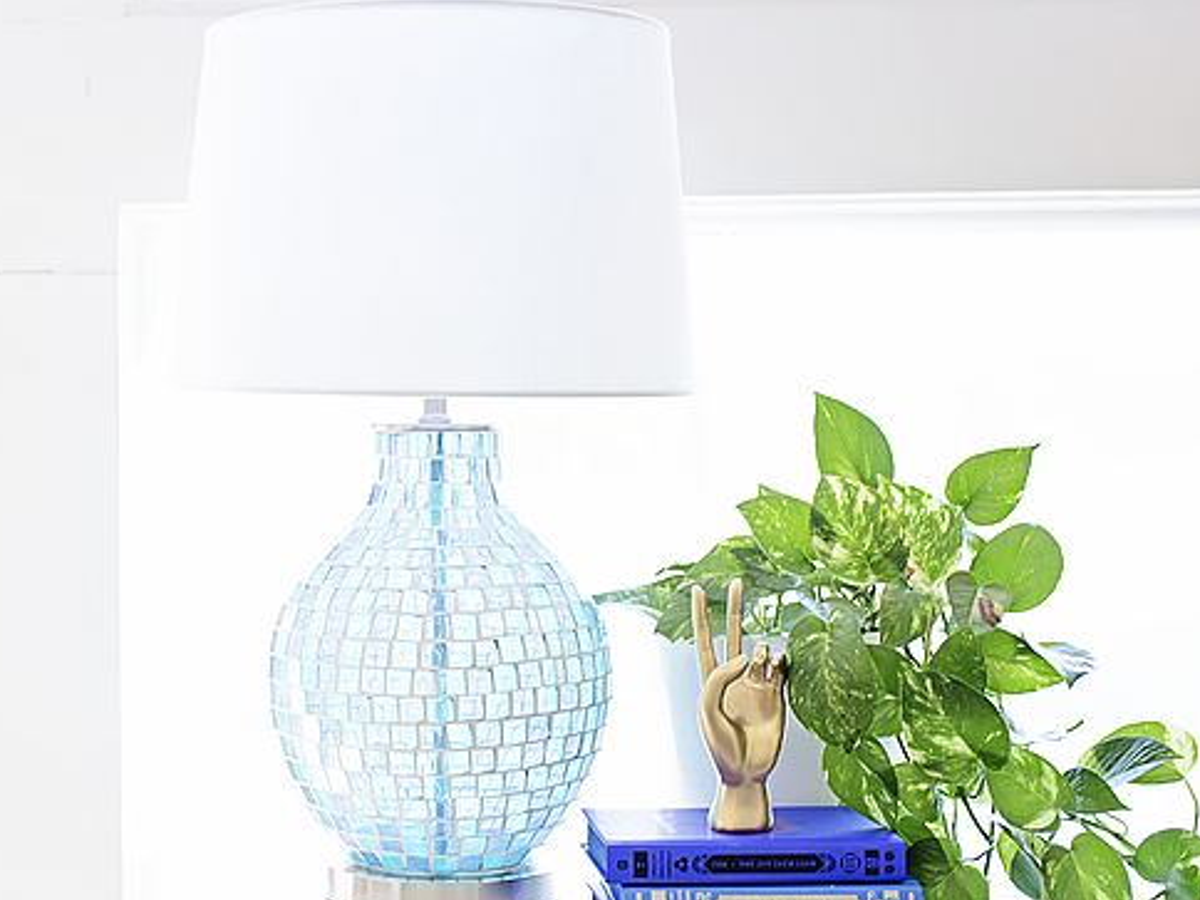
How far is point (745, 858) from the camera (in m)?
1.20
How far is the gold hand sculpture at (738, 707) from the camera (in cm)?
122.7
